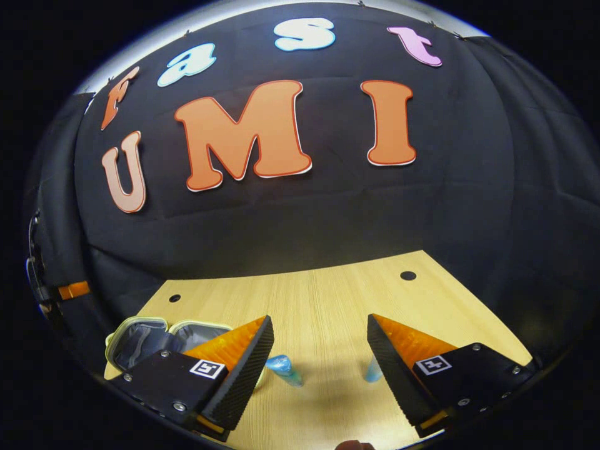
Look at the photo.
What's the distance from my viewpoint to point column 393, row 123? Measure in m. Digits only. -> 0.440
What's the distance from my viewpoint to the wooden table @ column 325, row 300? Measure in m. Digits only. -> 0.516
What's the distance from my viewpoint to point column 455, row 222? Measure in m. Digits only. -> 0.596
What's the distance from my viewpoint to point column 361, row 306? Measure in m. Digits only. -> 0.466
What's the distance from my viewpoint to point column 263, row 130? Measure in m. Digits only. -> 0.443
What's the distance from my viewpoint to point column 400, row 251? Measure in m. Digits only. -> 0.660
